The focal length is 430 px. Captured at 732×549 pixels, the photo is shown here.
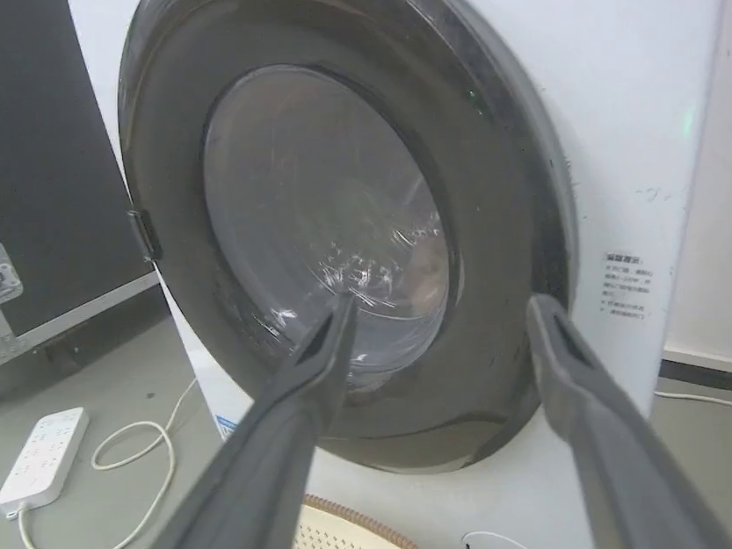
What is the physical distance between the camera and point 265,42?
0.340 m

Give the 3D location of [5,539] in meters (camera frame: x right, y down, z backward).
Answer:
(-0.601, 0.443, -0.758)

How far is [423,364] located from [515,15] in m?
0.266

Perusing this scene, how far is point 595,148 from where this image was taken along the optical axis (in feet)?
0.813

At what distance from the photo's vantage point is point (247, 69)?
37.8 cm

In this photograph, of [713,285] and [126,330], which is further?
[126,330]

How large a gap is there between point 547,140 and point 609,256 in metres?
0.092

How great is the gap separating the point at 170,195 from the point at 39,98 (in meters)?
0.762

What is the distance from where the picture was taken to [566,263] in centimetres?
24.4

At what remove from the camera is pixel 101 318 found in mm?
1441

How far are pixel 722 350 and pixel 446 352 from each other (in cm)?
72.0

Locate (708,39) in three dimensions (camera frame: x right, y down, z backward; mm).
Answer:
(176, -123, -196)

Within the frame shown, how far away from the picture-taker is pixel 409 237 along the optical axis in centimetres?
38.6

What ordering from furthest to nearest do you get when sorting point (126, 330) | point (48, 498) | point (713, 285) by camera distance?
point (126, 330) → point (48, 498) → point (713, 285)

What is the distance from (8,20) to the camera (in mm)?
943

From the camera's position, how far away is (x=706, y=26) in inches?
7.69

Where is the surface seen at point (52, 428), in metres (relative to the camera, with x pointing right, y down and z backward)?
(-0.653, 0.323, -0.967)

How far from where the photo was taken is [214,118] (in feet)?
1.454

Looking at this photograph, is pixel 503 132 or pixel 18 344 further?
pixel 18 344

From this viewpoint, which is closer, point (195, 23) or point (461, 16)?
point (461, 16)

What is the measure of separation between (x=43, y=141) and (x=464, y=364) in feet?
3.632

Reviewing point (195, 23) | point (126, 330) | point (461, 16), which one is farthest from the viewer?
point (126, 330)

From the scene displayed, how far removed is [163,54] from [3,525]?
2.817 feet
